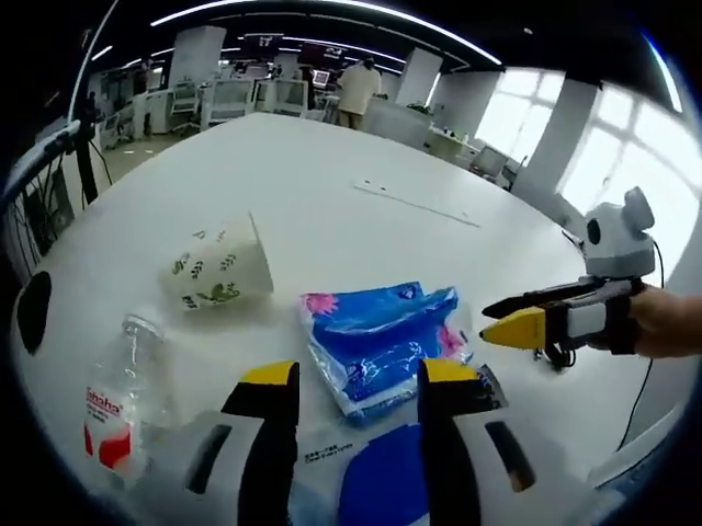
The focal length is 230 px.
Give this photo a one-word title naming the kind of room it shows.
Office
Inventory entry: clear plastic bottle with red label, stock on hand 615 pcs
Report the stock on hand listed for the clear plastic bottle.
615 pcs
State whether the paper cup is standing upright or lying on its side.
Lying on its side
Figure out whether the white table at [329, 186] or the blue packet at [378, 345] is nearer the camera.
blue packet
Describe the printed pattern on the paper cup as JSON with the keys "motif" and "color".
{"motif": "leaves", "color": "green"}
